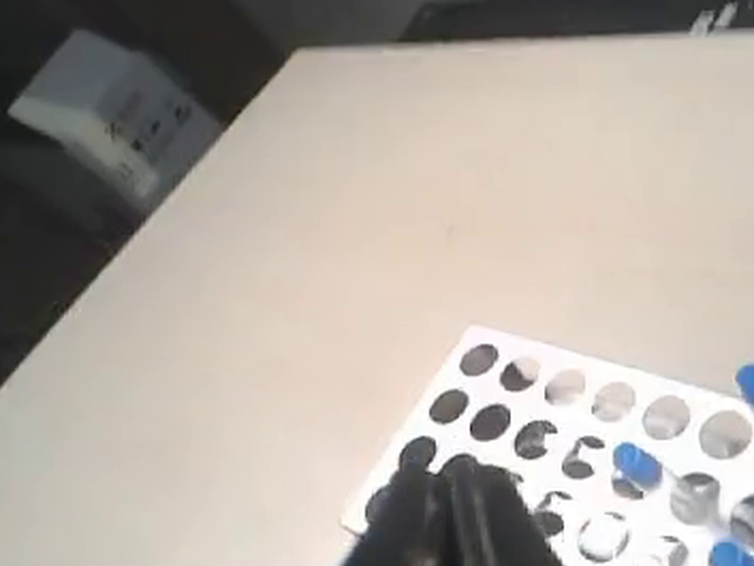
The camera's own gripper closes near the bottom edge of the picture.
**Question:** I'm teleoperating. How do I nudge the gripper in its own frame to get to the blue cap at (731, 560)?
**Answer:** right by 0.097 meters, down by 0.151 meters and forward by 0.200 meters

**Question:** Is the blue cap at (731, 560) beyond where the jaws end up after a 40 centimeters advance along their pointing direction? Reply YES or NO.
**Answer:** NO

